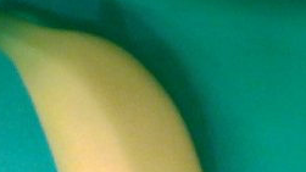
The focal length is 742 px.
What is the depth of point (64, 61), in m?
0.20
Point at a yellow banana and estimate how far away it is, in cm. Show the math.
Location: (122, 165)
Edges: (54, 161), (174, 107)
Size in pixels = √((174 - 54)² + (161 - 107)²) = 132 px
Physical size ≈ 3.6 cm
Depth = focal length · physical size / size in pixels = 742 · 3.6 / 132 = 20.2 cm
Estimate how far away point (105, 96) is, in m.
0.20
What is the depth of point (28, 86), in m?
0.20
